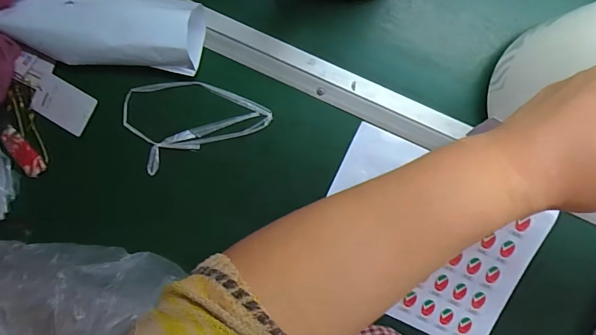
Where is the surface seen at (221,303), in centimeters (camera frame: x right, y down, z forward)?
(-4.5, 8.0, 23.3)

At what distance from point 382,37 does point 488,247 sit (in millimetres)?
259

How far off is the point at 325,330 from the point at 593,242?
1.146ft

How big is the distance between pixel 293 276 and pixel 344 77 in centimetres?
26.3

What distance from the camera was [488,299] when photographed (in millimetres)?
446

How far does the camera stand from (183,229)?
497mm

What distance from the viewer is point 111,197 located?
66.3 cm

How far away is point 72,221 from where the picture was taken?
593 mm

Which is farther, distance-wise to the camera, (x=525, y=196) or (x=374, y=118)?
(x=374, y=118)

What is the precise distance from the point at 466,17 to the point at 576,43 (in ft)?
0.404

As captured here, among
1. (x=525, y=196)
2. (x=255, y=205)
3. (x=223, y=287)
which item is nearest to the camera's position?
(x=525, y=196)

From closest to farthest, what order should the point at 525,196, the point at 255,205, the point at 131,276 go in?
the point at 525,196, the point at 131,276, the point at 255,205

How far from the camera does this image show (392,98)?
1.411ft

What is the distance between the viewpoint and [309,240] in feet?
0.776

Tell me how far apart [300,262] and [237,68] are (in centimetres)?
28.0

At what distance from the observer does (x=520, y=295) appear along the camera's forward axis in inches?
17.47

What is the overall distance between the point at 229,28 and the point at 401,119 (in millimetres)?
214

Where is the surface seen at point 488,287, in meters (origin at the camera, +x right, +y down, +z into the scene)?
(0.212, 0.133, 0.444)

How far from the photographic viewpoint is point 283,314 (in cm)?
23.1

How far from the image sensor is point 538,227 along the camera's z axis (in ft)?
1.409

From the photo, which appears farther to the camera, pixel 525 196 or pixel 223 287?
pixel 223 287

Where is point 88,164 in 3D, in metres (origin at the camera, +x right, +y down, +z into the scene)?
(-0.309, -0.005, 0.590)

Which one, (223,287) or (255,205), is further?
(255,205)
